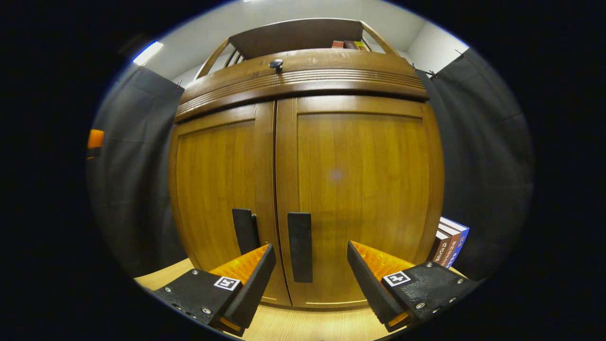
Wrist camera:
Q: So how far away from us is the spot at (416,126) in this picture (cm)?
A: 20.0 cm
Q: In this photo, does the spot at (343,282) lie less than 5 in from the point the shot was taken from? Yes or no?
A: no
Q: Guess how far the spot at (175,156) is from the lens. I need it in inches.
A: 10.5 in
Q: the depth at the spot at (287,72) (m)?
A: 0.220 m
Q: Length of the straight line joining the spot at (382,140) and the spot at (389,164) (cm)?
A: 4.4 cm
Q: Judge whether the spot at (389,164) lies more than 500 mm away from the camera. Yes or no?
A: no
